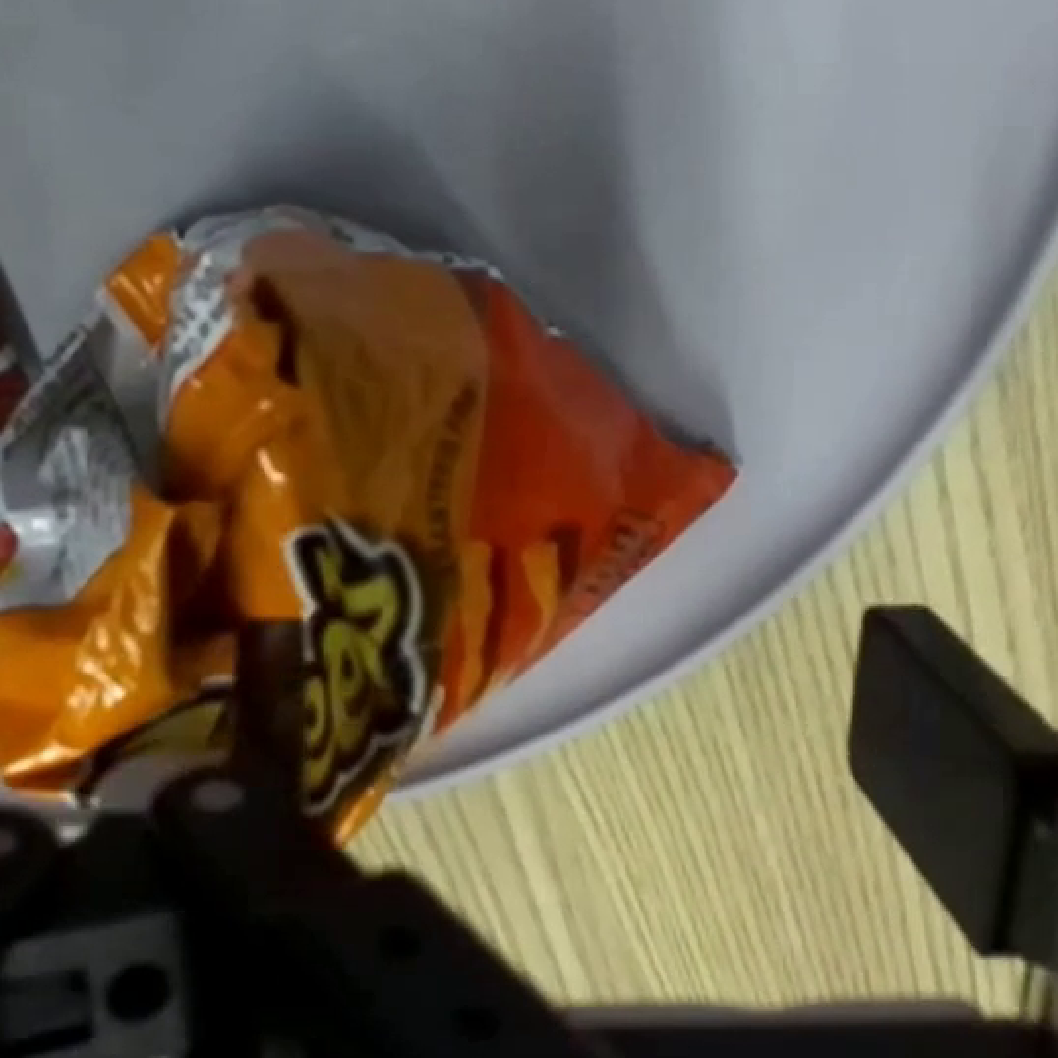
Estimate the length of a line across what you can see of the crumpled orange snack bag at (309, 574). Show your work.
True span ~ 7.2 cm
Endpoints: (47, 367), (474, 705)
Span in the image = sqrt((474 - 47)**2 + (705 - 367)**2) = 545 px
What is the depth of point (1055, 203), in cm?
18.8
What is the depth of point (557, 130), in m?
0.193
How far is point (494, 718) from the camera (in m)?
0.246
